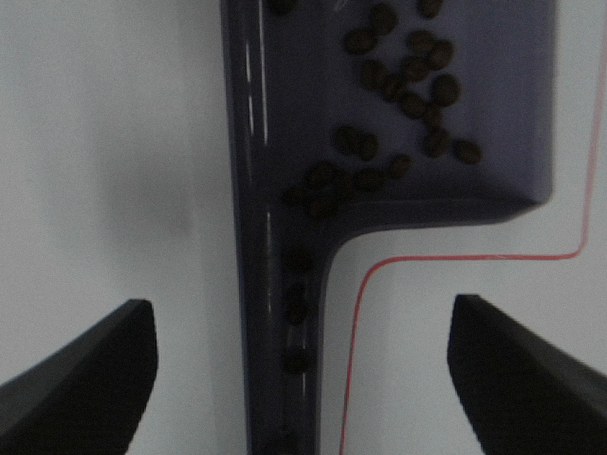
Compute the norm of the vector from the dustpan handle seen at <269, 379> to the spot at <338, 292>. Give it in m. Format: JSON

{"result_m": 0.046}

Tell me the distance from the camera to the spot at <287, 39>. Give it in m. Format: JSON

{"result_m": 0.146}

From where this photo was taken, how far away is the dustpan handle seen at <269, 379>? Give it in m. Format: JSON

{"result_m": 0.189}

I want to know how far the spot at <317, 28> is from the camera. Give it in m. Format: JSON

{"result_m": 0.146}

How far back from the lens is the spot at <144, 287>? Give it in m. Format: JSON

{"result_m": 0.170}

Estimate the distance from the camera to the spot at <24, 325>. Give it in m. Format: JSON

{"result_m": 0.170}

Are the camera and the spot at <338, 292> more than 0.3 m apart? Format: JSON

{"result": false}

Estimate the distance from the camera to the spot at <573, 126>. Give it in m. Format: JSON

{"result_m": 0.169}

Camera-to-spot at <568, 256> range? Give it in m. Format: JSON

{"result_m": 0.189}

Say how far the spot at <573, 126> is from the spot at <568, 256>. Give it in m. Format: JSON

{"result_m": 0.053}

